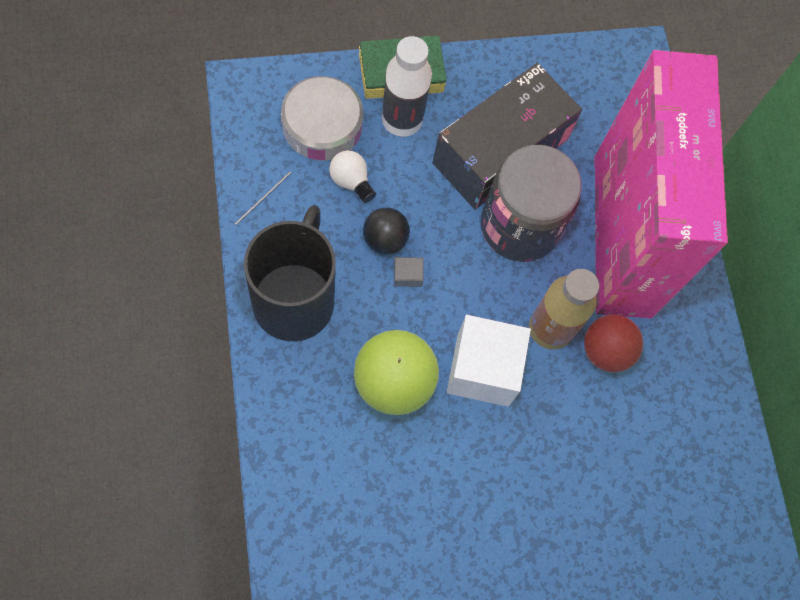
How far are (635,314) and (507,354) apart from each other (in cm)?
16.3

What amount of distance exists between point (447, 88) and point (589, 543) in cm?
50.0

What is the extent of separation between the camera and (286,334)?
973 millimetres

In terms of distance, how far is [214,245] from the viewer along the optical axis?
1793 millimetres

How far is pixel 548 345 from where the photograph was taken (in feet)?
3.28

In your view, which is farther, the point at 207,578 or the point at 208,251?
the point at 208,251

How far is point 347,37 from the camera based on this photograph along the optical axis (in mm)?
1953

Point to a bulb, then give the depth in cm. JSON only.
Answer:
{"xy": [352, 174], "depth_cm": 102.2}

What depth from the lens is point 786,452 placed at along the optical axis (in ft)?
4.66

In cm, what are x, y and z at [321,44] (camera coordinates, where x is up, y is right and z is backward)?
(49.2, -15.1, -194.3)

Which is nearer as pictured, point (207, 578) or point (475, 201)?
point (475, 201)

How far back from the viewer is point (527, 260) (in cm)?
103.0

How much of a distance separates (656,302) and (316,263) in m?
0.33

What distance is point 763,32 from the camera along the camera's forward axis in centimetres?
202.6

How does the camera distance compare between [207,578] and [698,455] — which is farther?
[207,578]

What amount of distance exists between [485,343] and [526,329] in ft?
0.14

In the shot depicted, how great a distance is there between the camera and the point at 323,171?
3.469ft

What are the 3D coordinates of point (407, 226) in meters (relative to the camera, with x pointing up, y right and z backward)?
(0.073, 0.007, -1.004)
